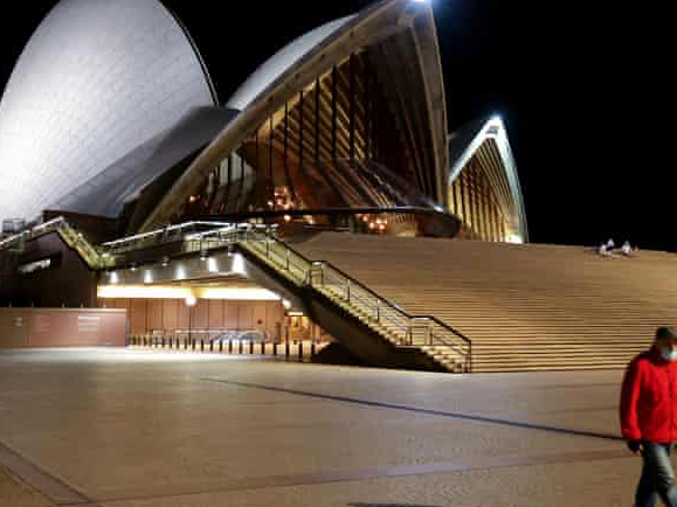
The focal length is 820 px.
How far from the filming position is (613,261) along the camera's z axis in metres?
26.6

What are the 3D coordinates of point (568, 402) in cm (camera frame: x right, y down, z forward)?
(268, 174, 973)

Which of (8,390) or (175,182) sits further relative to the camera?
(175,182)

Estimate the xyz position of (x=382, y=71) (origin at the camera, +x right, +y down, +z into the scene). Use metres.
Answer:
(2.01, -8.27, 37.59)

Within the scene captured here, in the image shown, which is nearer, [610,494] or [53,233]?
[610,494]

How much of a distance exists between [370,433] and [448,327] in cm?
784

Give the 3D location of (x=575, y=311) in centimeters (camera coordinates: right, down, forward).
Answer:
(539, 132, 1900)

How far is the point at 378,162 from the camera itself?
38074 mm

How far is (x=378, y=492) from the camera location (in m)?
4.74

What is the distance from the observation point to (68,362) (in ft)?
56.1

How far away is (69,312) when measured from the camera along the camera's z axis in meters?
24.5

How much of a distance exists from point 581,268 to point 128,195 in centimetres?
2074

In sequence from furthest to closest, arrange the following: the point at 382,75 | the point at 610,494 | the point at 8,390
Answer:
1. the point at 382,75
2. the point at 8,390
3. the point at 610,494

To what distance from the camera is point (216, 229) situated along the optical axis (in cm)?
2423

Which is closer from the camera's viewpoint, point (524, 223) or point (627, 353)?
point (627, 353)

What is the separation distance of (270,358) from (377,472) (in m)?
14.9

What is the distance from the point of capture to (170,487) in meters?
4.77

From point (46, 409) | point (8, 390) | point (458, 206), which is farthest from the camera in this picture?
point (458, 206)

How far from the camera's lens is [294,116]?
35.6 m

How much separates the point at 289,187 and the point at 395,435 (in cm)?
2579

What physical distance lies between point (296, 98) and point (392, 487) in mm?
31579

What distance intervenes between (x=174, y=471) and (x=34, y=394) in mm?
5776

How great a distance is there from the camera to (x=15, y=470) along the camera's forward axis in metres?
5.19
